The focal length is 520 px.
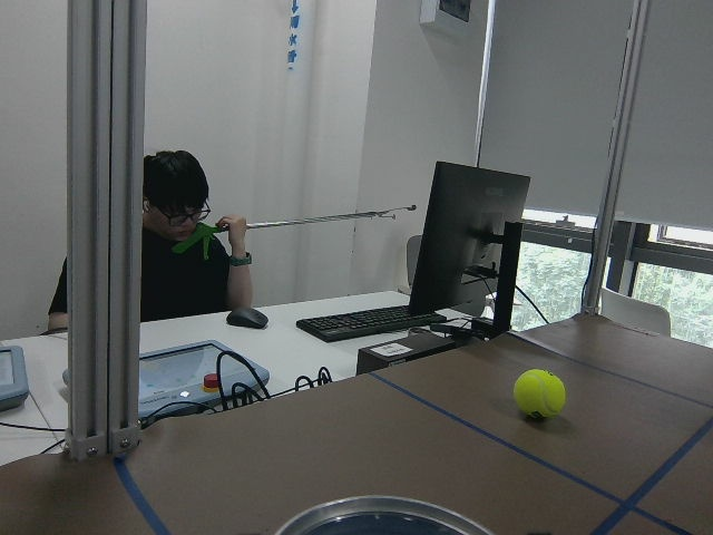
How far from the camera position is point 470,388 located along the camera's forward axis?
803 mm

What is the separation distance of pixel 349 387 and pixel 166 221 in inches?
37.88

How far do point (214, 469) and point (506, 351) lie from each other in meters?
0.634

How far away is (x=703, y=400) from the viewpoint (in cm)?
84.2

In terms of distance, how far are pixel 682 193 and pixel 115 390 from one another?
8.182 ft

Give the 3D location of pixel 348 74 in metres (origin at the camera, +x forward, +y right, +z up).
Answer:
(2.374, -0.039, 0.898)

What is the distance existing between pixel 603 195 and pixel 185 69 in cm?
185.0

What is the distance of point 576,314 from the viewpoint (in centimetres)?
132.9

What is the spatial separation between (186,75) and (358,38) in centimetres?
78.5

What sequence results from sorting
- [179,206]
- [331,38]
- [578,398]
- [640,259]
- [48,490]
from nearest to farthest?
1. [48,490]
2. [578,398]
3. [179,206]
4. [331,38]
5. [640,259]

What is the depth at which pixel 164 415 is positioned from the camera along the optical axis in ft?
2.642

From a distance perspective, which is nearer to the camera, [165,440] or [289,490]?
[289,490]

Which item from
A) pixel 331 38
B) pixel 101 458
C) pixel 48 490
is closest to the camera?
pixel 48 490

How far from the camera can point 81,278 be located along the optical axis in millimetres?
490

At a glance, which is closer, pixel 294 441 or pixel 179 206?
pixel 294 441

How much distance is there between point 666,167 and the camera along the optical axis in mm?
2329

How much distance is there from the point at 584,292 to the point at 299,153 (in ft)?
5.468

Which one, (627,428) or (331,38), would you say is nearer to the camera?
(627,428)

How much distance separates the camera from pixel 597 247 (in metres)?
1.311

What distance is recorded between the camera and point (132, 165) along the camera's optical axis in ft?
1.637

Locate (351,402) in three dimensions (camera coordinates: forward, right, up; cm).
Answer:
(71.6, -0.7, -18.4)

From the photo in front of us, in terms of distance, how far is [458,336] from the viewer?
1.260 meters

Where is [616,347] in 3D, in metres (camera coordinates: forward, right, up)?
(1.091, 0.549, -0.164)
